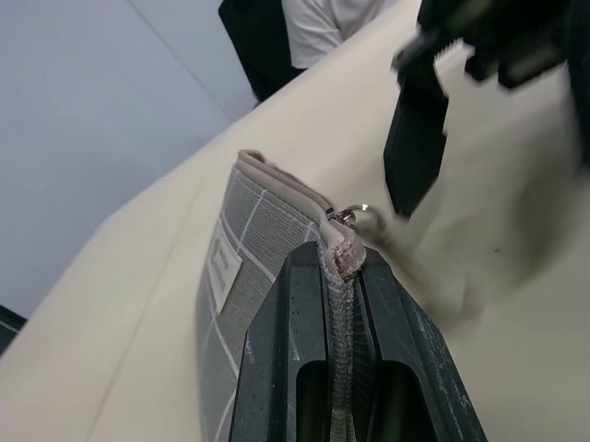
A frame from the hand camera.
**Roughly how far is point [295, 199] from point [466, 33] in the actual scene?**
10.1 centimetres

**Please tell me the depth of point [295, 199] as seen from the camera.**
11.8 centimetres

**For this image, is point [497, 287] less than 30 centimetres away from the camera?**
yes

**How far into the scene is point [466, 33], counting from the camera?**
14.5 centimetres

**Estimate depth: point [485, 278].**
16.1 centimetres

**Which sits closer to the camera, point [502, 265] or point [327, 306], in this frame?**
point [327, 306]

